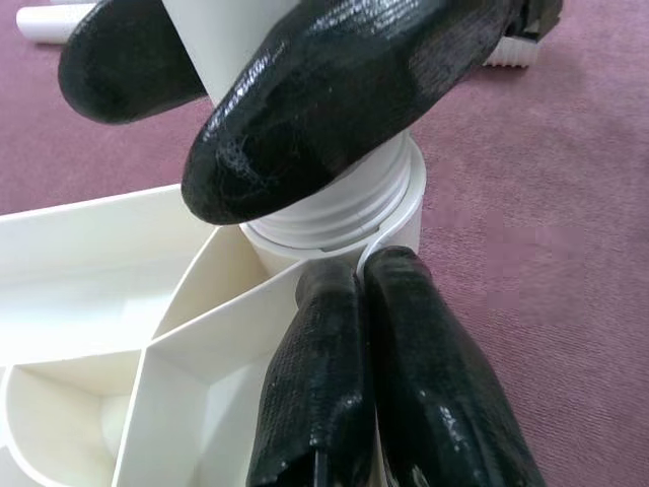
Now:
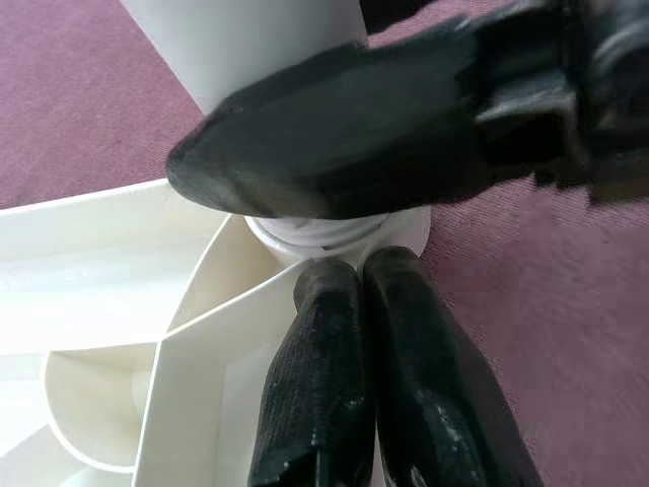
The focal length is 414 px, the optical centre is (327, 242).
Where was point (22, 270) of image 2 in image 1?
out of view
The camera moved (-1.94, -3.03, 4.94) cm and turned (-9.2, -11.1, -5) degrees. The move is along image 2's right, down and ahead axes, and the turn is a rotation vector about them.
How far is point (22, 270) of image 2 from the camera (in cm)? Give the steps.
Same point in image 1: out of view, so can't triangulate
Depth by eye ≈ 18.8 cm
